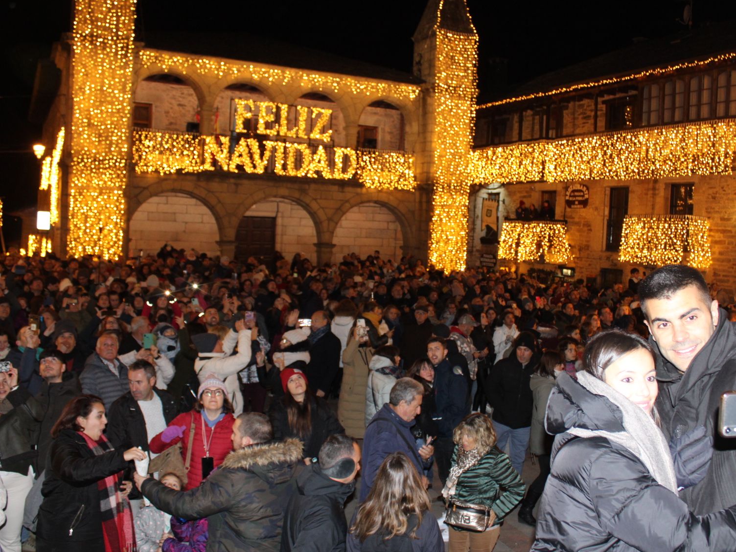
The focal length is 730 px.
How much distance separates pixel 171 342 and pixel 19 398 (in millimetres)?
2349

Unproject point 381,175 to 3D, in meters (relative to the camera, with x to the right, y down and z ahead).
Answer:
(0.52, -3.68, 26.76)

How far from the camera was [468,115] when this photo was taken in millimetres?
27070

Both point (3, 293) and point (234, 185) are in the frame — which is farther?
point (234, 185)

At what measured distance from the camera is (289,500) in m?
4.00

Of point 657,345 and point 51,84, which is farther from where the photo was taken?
point 51,84

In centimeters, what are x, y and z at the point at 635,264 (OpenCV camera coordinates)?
(864, -37, 2320)

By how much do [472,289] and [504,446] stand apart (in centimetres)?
776

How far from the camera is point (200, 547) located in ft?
14.3

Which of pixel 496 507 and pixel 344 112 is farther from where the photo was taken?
pixel 344 112

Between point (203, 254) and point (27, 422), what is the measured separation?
1528cm

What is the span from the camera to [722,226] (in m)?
20.7

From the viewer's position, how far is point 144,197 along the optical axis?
77.8 feet

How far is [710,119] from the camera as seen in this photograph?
19.8m

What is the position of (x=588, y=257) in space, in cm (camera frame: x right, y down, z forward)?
(768, -66, 2511)

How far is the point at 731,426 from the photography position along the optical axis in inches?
58.6

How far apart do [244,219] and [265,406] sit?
19.3 meters

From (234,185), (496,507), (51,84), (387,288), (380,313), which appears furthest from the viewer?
(51,84)

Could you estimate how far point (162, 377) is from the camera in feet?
24.9

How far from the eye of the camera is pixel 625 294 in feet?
49.5

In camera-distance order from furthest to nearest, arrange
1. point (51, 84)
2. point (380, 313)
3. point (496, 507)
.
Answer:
1. point (51, 84)
2. point (380, 313)
3. point (496, 507)

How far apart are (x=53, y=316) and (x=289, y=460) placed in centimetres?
639

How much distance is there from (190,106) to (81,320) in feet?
62.4
